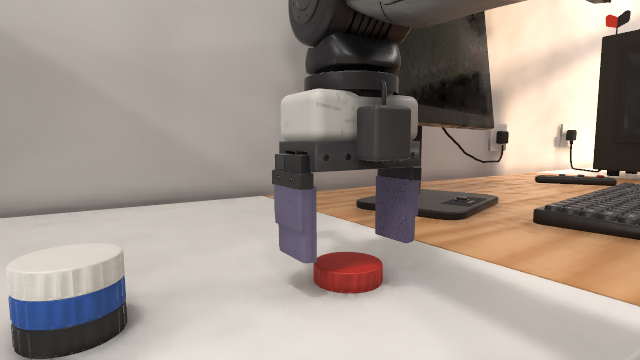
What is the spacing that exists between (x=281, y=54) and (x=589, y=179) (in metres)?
0.797

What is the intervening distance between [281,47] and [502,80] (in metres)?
0.782

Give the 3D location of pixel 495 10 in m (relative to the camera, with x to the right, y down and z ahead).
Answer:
(0.534, -0.516, 1.136)

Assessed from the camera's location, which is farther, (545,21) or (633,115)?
(545,21)

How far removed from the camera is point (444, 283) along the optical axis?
28.6cm

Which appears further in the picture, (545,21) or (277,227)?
(545,21)

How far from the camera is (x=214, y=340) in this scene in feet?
0.670

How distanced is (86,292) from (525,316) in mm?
252

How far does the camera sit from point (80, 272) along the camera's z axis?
0.190 meters

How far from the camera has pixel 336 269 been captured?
0.897ft

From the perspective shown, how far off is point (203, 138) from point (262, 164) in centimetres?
12.9

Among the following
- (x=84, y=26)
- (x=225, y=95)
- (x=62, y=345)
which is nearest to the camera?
(x=62, y=345)

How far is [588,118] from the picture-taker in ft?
5.004

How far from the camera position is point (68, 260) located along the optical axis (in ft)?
0.657

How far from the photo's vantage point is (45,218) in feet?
1.746

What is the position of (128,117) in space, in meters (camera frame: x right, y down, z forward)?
(-0.321, -0.105, 0.627)

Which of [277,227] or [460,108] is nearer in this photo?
[277,227]

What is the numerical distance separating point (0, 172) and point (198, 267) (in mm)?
431

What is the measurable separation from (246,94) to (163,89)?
0.502ft

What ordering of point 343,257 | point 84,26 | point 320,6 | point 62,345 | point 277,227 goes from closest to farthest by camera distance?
point 62,345 → point 320,6 → point 343,257 → point 277,227 → point 84,26

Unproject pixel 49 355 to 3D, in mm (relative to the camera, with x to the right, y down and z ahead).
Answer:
(-135, 88, 187)

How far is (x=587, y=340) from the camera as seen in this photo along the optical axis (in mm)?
204

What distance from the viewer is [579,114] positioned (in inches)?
58.30
